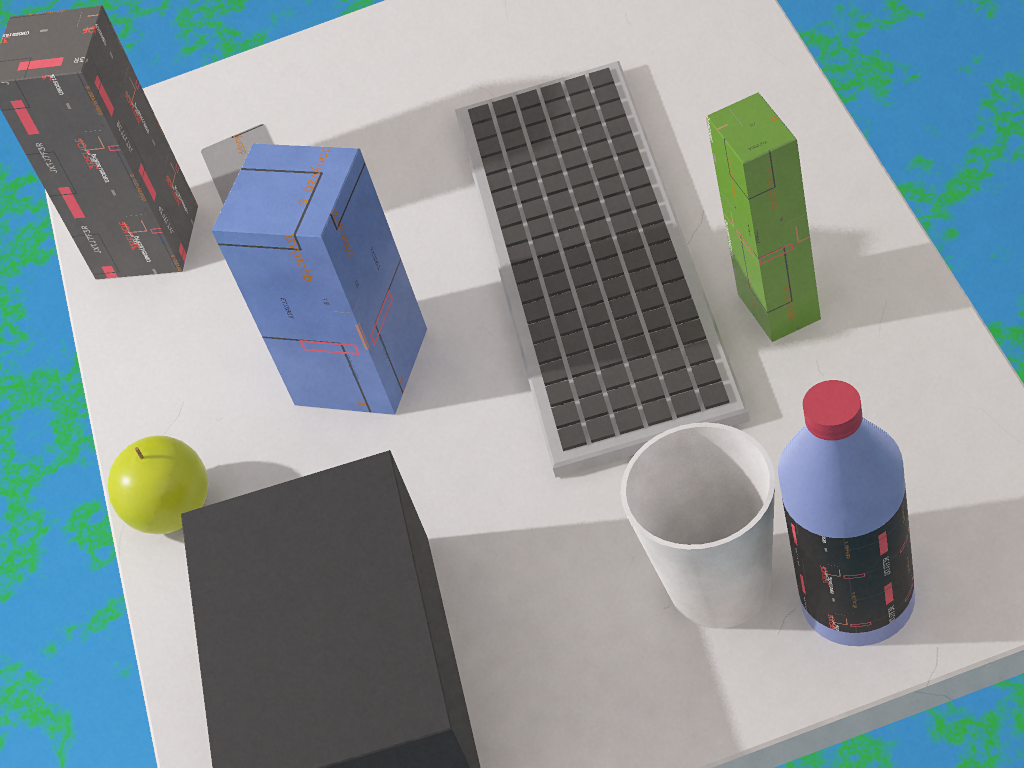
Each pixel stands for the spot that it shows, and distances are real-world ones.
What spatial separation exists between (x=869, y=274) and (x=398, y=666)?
44.5cm

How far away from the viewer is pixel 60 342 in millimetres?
2646

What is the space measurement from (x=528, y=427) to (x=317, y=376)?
0.146 meters

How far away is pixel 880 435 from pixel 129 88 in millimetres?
620

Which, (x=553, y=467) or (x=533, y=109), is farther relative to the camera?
(x=533, y=109)

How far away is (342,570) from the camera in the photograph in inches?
44.14

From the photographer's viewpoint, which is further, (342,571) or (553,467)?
(553,467)

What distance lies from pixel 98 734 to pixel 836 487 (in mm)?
1414

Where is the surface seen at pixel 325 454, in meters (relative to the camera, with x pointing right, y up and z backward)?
(-0.125, -0.047, -1.305)

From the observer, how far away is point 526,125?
144.2 cm

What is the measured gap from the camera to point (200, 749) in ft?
3.871

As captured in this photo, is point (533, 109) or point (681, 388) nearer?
point (681, 388)

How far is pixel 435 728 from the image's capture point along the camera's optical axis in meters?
1.042

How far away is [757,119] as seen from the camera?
46.38 inches

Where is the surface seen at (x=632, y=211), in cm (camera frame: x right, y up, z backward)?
(8.5, 12.1, -136.8)

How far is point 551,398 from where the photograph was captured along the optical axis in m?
1.273

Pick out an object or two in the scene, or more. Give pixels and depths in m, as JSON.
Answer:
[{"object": "cup", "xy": [704, 506], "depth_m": 1.168}, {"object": "bottle", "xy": [847, 520], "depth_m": 1.032}]

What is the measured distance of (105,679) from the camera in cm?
227.9
